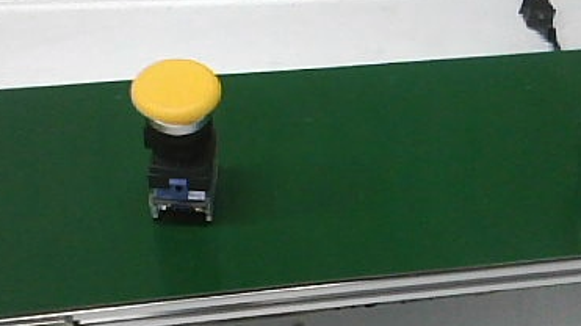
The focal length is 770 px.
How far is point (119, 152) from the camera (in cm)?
40.1
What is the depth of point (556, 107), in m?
0.434
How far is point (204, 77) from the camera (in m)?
0.325
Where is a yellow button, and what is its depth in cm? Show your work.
Position in the image: (176, 91)
Edge pixels: (130, 92), (220, 92)
Span in pixels = 220 - 130 = 90 px
Physical span ≈ 3.7 cm
Depth = focal length * physical span / span in pixels = 770 * 3.7 / 90 = 31.7 cm
